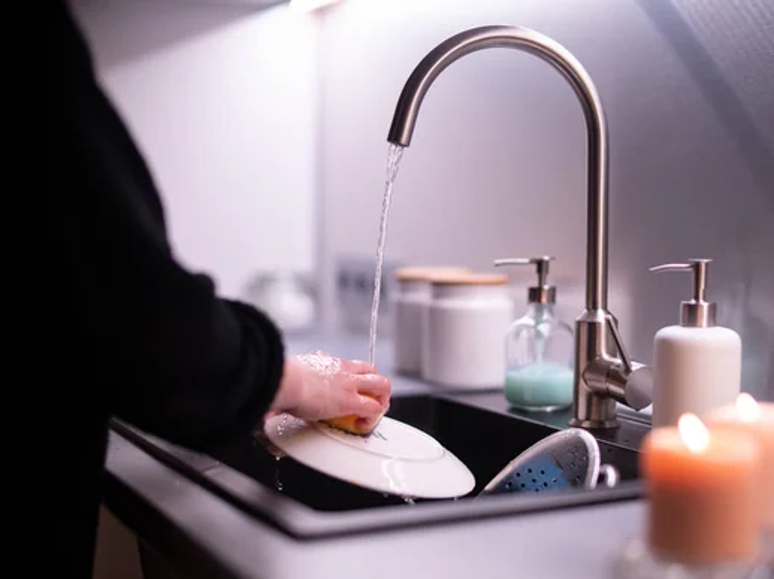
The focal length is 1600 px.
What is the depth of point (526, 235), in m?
2.05
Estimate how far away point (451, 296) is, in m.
1.95
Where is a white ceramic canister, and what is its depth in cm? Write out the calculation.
Location: (466, 330)
Endpoints: (459, 387), (475, 273)
Span in pixels = sqrt((475 - 459)^2 + (387 - 273)^2) = 115 px
Real span: about 14.0 cm
Distance from the camera = focal length * real span / span in pixels = 1600 * 14.0 / 115 = 194.8 cm
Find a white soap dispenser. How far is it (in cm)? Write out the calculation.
Location: (694, 355)
Endpoints: (677, 423), (701, 260)
Span in pixels = sqrt((701 - 677)^2 + (423 - 260)^2) = 165 px
Real span: about 15.4 cm
Distance from the camera = focal length * real span / span in pixels = 1600 * 15.4 / 165 = 149.3 cm
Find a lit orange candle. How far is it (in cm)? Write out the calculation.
Location: (701, 493)
Endpoints: (685, 414), (714, 563)
Span in pixels = sqrt((714 - 685)^2 + (563 - 414)^2) = 152 px
Real span: about 10.7 cm
Distance from the camera = focal length * real span / span in pixels = 1600 * 10.7 / 152 = 112.6 cm
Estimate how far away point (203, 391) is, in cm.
122.9
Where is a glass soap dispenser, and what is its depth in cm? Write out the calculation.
Location: (538, 348)
Endpoints: (535, 257), (541, 411)
Span in pixels = sqrt((541 - 535)^2 + (411 - 257)^2) = 154 px
Real span: about 17.8 cm
Distance from the camera = focal length * real span / span in pixels = 1600 * 17.8 / 154 = 184.9 cm
